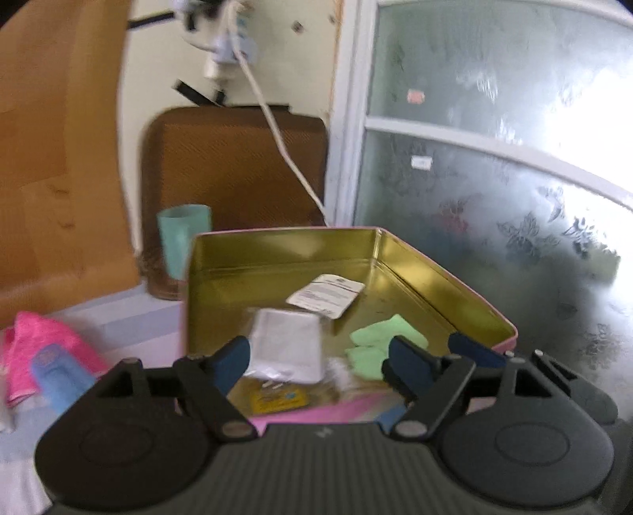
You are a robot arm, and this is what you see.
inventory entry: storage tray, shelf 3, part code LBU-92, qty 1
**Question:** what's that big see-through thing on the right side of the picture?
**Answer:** a frosted glass panel with a leafy pattern

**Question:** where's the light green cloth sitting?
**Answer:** in the gold tray

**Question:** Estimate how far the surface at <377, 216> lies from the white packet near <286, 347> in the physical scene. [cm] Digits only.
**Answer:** 36.2

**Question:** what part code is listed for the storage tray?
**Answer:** the part code listed is LBU-92.

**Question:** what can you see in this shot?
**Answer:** a gold tray with packets and a green piece in it, a teal cup, a brown chair back, pink and blue cloths, a white cable and a frosted glass panel.

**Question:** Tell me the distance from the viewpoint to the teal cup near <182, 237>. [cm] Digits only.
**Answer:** 35.6

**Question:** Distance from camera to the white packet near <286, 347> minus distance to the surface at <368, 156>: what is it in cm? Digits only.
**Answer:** -26.5

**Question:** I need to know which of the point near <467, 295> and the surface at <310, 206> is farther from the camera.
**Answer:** surface at <310, 206>

